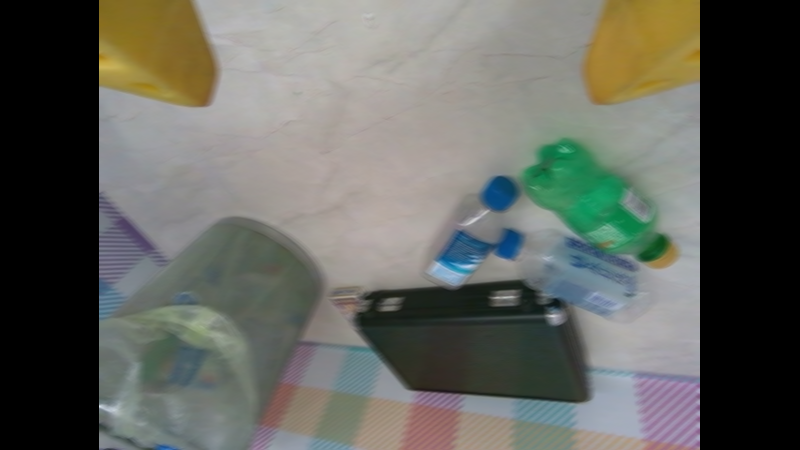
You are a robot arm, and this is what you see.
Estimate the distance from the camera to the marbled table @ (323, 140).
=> 41.5 centimetres
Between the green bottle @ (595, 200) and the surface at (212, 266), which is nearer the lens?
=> the green bottle @ (595, 200)
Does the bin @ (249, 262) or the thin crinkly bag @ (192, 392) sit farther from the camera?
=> the bin
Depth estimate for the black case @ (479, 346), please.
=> 48.6 centimetres
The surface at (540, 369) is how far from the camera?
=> 48.1 centimetres
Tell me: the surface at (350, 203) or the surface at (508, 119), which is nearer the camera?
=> the surface at (508, 119)
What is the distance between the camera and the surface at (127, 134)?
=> 50.8 centimetres
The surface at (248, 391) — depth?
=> 42.4 centimetres
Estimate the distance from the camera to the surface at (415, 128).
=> 37.2 centimetres
